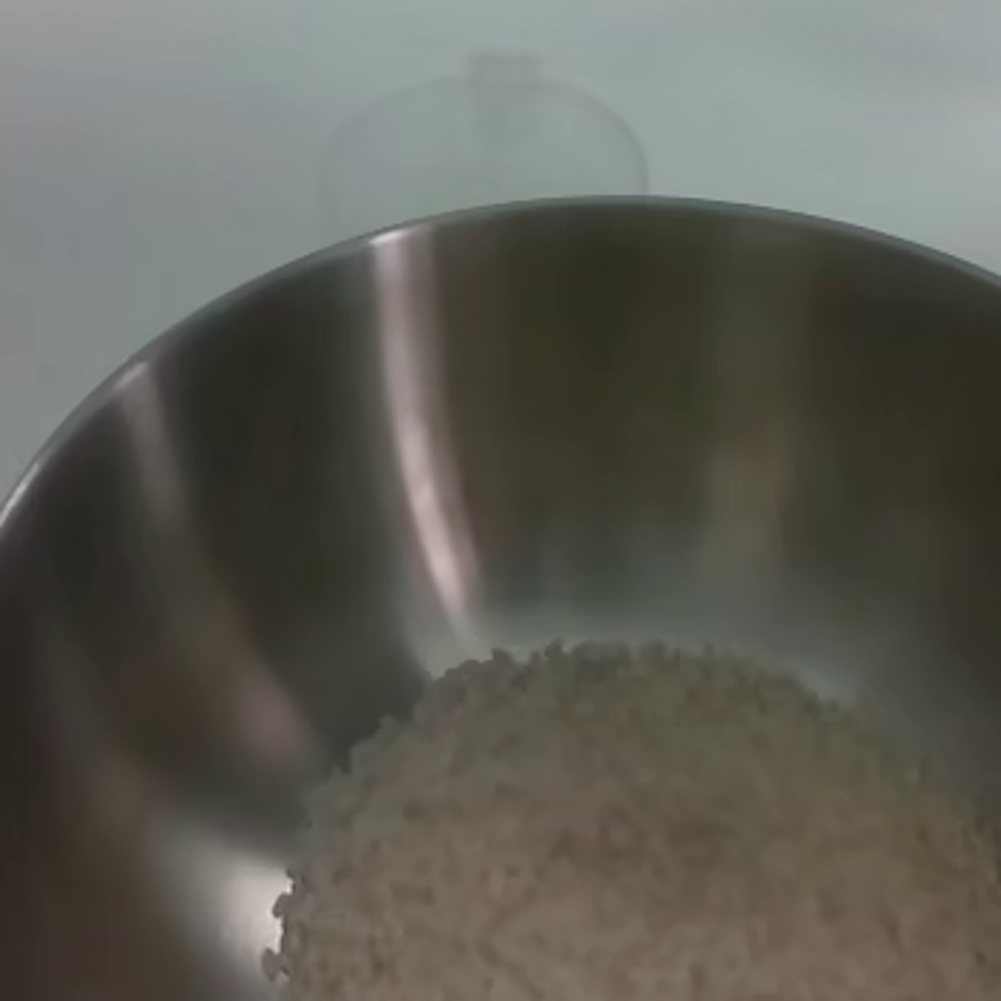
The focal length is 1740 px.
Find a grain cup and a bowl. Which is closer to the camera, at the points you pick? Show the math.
Grain cup: pixel (486, 141), depth: about 50.5 cm
Bowl: pixel (434, 428), depth: about 35.3 cm
Compare the depths: 35.3 < 50.5
Closer: bowl
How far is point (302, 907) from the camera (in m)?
0.327
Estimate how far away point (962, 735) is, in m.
0.337
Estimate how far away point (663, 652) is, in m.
0.362
